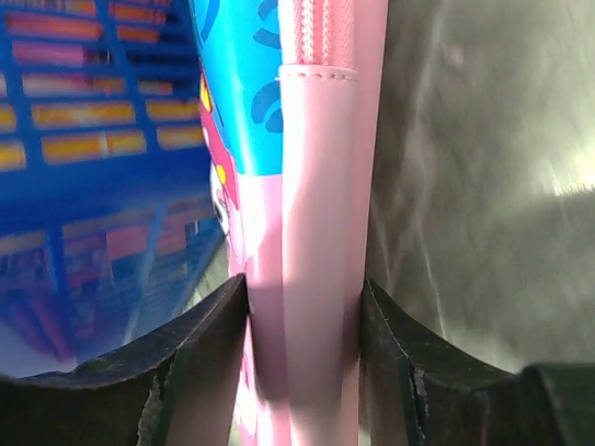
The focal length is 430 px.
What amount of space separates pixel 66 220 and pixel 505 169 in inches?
5.93

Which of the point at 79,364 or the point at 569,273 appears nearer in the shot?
the point at 569,273

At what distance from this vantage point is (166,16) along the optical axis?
22.2cm

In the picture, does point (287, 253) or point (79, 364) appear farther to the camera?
point (79, 364)

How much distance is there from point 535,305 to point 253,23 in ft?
0.338

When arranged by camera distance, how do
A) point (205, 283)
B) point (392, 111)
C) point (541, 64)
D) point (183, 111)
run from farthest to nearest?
point (205, 283) > point (183, 111) > point (392, 111) > point (541, 64)

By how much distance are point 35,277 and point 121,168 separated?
6.6 centimetres

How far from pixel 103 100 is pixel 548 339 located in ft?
0.591

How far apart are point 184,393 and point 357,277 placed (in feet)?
0.208

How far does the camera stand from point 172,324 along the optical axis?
3.95 inches

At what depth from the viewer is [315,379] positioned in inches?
4.75

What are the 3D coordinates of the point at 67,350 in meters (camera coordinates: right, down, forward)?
(-0.160, 0.089, 0.303)

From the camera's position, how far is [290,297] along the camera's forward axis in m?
0.116

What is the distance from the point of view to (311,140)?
103 millimetres

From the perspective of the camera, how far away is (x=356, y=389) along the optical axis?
131mm

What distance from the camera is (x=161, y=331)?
9.6cm

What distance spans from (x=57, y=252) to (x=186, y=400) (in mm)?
131

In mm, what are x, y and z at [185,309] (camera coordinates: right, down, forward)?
(-101, 79, 393)

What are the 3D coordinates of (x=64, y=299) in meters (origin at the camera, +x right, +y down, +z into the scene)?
(-0.120, 0.039, 0.225)

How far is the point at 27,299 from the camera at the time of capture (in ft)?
0.665

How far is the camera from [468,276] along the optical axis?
0.422ft

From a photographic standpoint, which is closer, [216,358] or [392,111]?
[216,358]

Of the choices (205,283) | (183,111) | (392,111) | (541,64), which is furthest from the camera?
(205,283)
